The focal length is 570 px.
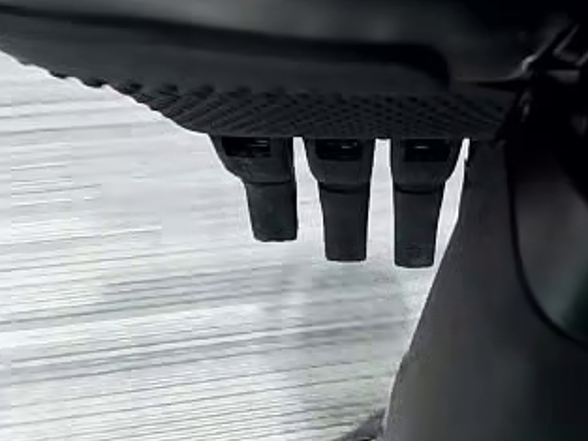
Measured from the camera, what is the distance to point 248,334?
528 millimetres

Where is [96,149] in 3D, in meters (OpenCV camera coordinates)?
(-0.175, -0.064, 0.563)

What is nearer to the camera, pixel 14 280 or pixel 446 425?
pixel 446 425

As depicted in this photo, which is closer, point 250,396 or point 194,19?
point 194,19

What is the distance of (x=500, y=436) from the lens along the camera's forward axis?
0.229ft

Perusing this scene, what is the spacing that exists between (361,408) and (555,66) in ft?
1.615

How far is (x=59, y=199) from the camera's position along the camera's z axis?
55.9 centimetres

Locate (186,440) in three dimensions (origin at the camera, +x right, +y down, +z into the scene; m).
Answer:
(-0.091, 0.193, 0.521)

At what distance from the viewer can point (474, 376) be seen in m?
0.069

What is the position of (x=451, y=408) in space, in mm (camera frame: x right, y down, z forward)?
(21, 26, 74)

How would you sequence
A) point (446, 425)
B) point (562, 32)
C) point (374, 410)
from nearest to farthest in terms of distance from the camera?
point (562, 32)
point (446, 425)
point (374, 410)

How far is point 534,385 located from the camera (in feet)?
0.207

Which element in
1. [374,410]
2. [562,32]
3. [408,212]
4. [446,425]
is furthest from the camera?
[374,410]

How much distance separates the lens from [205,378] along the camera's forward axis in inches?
20.73

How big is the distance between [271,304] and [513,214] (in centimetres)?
48.0

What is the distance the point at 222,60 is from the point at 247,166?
6.8 cm

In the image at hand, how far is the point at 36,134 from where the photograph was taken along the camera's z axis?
0.569m

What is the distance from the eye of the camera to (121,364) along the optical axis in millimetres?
534

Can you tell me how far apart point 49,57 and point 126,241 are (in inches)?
19.52

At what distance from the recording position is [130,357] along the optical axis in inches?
21.04

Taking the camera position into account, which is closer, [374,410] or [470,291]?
[470,291]

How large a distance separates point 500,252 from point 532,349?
0.012m

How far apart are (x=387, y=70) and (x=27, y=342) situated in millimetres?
550
